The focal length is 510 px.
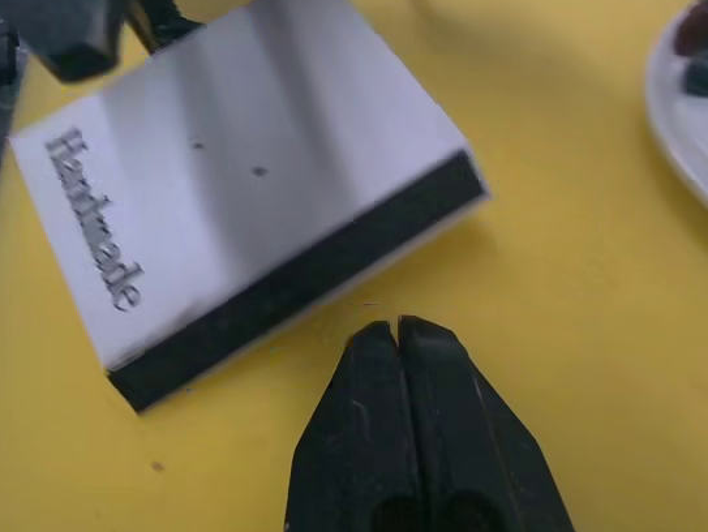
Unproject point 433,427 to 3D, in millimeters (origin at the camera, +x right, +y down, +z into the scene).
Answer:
(10, 21, 65)

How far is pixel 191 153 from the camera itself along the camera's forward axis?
11.5 centimetres

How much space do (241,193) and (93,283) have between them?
0.123ft

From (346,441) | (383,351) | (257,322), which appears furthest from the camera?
(257,322)

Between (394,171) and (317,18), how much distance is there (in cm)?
4.7

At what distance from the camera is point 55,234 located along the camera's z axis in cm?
11.5

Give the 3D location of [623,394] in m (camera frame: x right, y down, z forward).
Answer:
(0.052, 0.025, 0.097)

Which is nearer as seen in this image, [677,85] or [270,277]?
[270,277]

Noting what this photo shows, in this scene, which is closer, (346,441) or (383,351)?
(346,441)

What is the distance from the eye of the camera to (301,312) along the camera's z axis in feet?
0.347

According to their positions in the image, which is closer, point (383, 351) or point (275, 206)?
point (383, 351)

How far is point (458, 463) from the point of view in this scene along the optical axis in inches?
2.35

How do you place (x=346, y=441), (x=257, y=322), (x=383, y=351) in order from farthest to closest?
1. (x=257, y=322)
2. (x=383, y=351)
3. (x=346, y=441)

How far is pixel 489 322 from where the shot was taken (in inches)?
4.23

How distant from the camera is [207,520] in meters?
0.093

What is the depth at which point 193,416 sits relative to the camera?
10.5 centimetres

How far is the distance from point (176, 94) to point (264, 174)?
0.033 metres

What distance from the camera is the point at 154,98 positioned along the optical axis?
122mm

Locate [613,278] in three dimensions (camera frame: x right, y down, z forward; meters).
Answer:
(0.057, 0.003, 0.111)

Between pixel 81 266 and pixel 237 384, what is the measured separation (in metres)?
0.043

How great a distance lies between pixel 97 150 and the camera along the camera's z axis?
120mm

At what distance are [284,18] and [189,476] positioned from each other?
106mm
